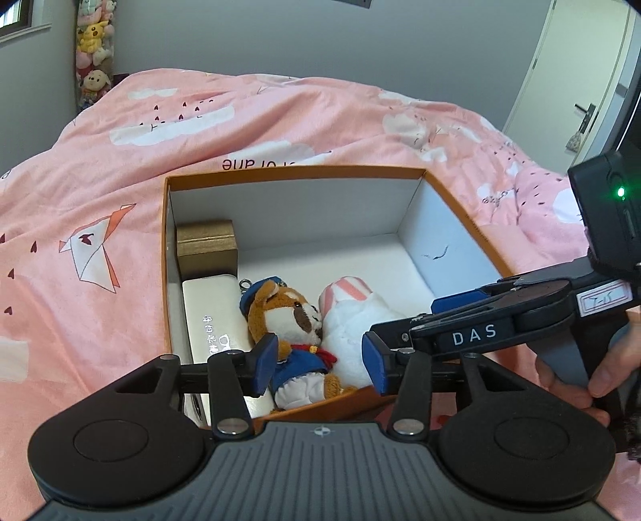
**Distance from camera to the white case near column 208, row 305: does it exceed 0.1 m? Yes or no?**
Yes.

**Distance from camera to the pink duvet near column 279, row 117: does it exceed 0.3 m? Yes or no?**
Yes.

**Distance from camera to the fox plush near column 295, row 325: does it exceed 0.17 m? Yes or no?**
Yes.

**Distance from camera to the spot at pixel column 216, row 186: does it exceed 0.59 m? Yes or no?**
No.

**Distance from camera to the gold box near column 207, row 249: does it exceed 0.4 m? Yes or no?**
No.

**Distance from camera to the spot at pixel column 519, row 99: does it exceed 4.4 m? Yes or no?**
No.

